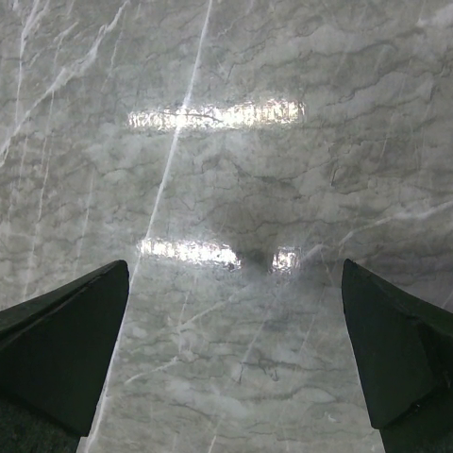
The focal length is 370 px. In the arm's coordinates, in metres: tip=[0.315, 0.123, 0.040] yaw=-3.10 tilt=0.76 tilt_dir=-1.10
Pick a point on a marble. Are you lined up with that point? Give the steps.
Marble: pixel (229, 146)
Where the gripper would land if lowered vertically: (259, 252)
Error right in the image: about -0.015 m
Error up in the image: about 0.050 m
Image right, in the arm's axes = (cos(yaw), sin(yaw)) = (cos(-3.10), sin(-3.10)) = (-0.999, -0.042)
Image up, in the arm's axes = (-sin(yaw), cos(yaw)) = (0.042, -0.999)
Move = error right * image right + error up * image up = -0.015 * (-0.999, -0.042) + 0.050 * (0.042, -0.999) = (0.017, -0.049) m
Target = tip + move = (0.315, 0.123) + (0.017, -0.049) = (0.332, 0.074) m
Distance to move = sqrt(0.017^2 + (-0.049)^2) = 0.052 m
Lined up (within 0.02 m)? 0.052 >= 0.02, so no
